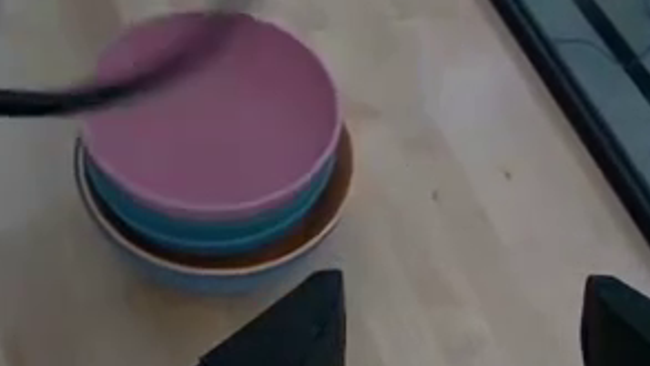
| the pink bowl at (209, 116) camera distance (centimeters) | 46.2 |
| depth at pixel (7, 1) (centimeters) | 58.2 |
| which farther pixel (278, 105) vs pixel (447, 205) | pixel (447, 205) |
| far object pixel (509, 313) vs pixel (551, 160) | pixel (551, 160) |
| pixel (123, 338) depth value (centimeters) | 45.5 |
